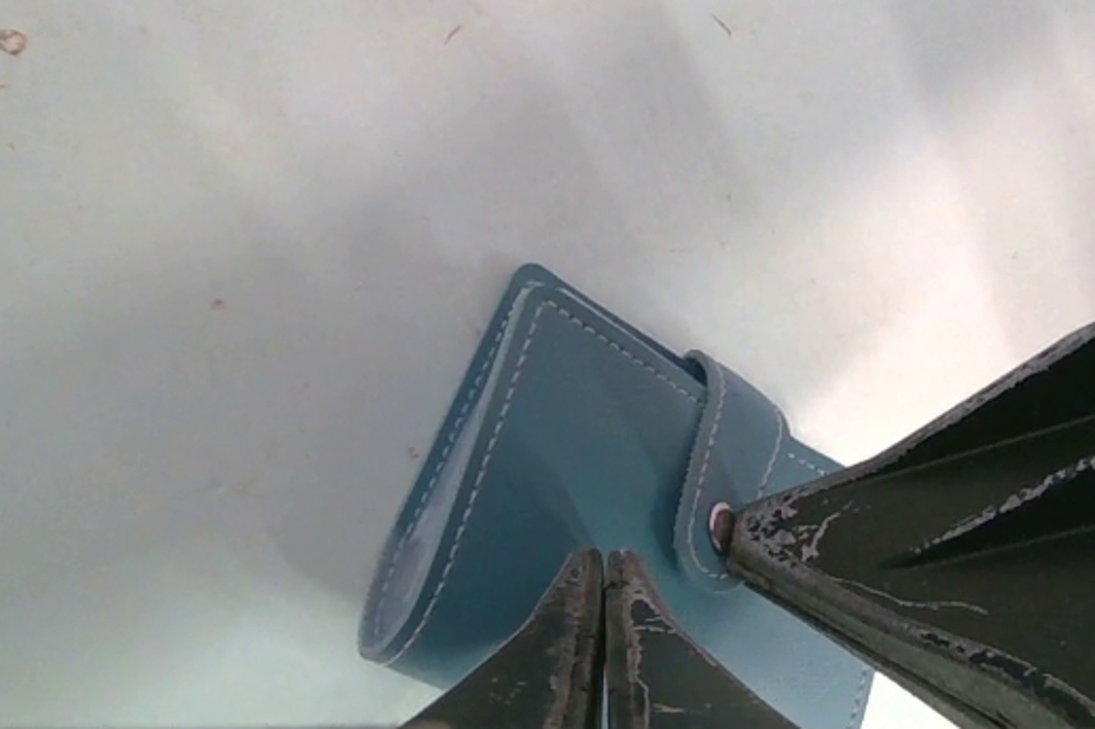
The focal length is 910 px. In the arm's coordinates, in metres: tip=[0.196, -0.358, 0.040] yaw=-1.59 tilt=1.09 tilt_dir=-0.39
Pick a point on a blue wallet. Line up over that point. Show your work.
Blue wallet: pixel (579, 460)
Spot straight below the gripper: (512, 568)
Offset right in the picture ≈ 0.000 m
Offset up in the picture ≈ 0.019 m
Picture right, in the arm's axes = (cos(yaw), sin(yaw)) = (cos(-1.59), sin(-1.59)) = (-0.019, -1.000)
Picture up, in the arm's axes = (-sin(yaw), cos(yaw)) = (1.000, -0.019)
Move = offset right · picture right + offset up · picture up = 0.000 · (-0.019, -1.000) + 0.019 · (1.000, -0.019) = (0.019, 0.000) m
Target = tip + move = (0.196, -0.358) + (0.019, 0.000) = (0.215, -0.358) m
Length of the move = √(0.019² + 0.000²) = 0.019 m
Lined up before moving (within 0.02 m)? 0.019 < 0.02, so yes
